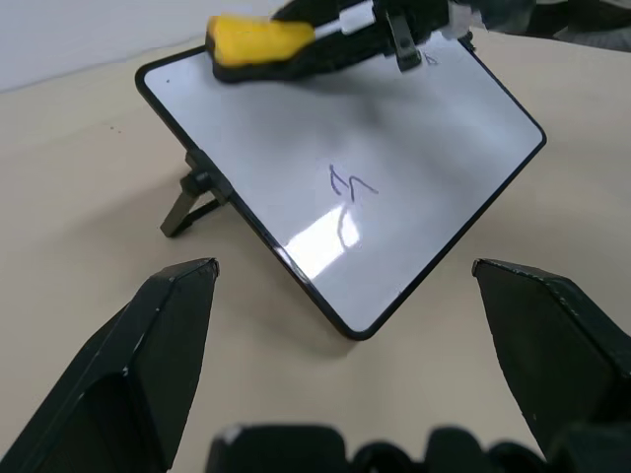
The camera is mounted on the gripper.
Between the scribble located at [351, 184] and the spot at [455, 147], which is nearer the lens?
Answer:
The scribble located at [351, 184].
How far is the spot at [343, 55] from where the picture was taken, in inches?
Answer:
About 9.2 inches.
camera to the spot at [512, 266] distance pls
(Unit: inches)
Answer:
About 3.6 inches.
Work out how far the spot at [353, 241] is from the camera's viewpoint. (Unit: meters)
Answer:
About 0.230 meters.
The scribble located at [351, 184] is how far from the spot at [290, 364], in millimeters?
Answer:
About 112 millimeters.
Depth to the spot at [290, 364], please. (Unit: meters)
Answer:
About 0.209 meters.
